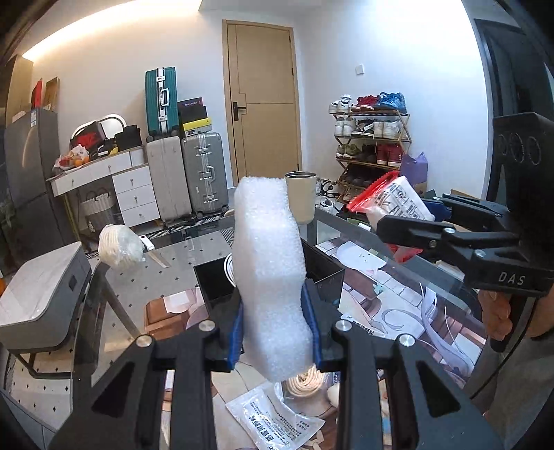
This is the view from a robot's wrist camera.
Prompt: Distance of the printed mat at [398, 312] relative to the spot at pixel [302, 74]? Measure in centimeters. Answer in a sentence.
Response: The vector from the spot at pixel [302, 74] to the printed mat at [398, 312] has a length of 279.5 cm.

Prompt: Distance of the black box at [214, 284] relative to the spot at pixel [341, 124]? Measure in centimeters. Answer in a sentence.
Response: The vector from the spot at pixel [341, 124] to the black box at [214, 284] has a length of 174.7 cm.

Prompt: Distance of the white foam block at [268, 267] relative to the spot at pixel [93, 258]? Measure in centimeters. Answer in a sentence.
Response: The vector from the spot at pixel [93, 258] to the white foam block at [268, 267] has a length of 189.5 cm.

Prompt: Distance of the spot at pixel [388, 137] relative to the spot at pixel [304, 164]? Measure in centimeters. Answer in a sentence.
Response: The vector from the spot at pixel [304, 164] to the spot at pixel [388, 137] has a length of 153.1 cm.

